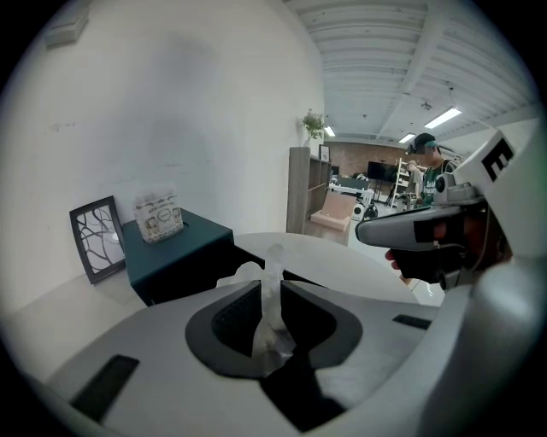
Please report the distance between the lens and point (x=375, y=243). 0.096 meters
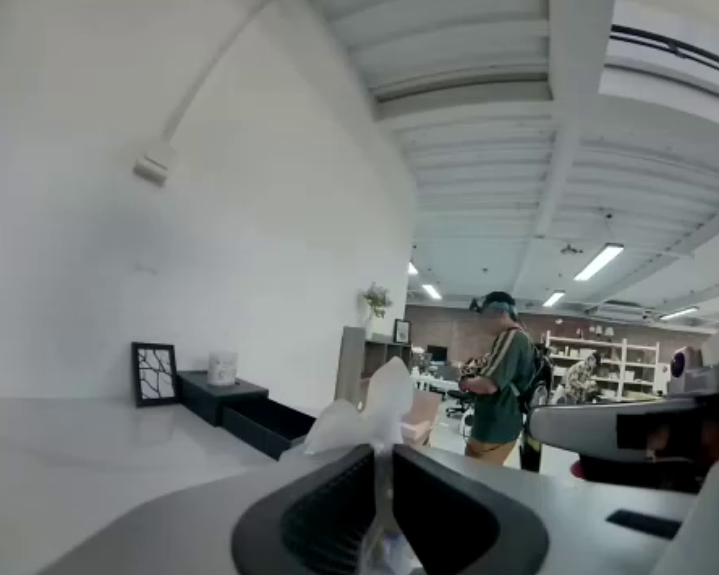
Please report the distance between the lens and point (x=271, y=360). 0.842 meters
